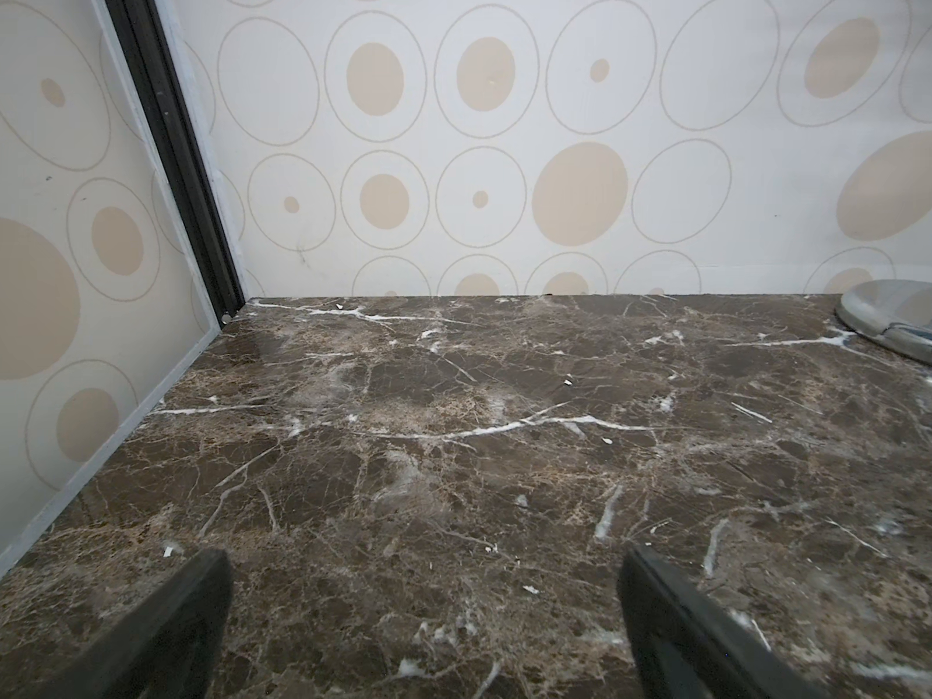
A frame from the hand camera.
Question: find the forward offset of the marble located at (426, 462) from the fingertips along the approach axis
In centimetres, please. Round it. Tell me briefly.
Answer: 14 cm ahead.

